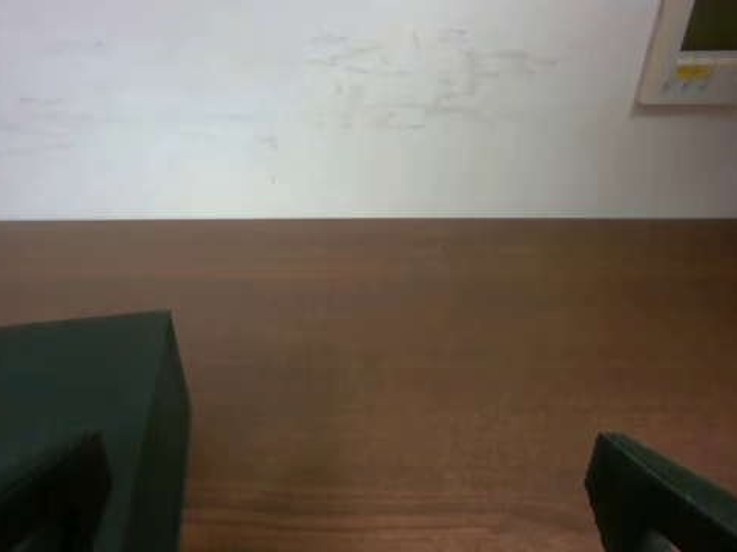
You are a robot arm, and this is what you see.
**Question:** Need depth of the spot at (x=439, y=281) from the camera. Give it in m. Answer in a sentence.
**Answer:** Its depth is about 0.494 m.

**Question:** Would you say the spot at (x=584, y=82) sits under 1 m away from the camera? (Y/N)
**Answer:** Y

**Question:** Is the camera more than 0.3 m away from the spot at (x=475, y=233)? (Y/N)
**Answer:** Y

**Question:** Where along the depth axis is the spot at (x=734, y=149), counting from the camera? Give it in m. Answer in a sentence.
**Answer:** I'd estimate 0.599 m.

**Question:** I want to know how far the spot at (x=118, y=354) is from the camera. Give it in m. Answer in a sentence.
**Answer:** That's 0.255 m.

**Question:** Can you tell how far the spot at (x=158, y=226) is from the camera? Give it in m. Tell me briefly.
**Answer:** 0.601 m or so.

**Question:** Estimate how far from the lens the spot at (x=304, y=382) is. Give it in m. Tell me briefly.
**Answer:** 0.364 m from the camera.

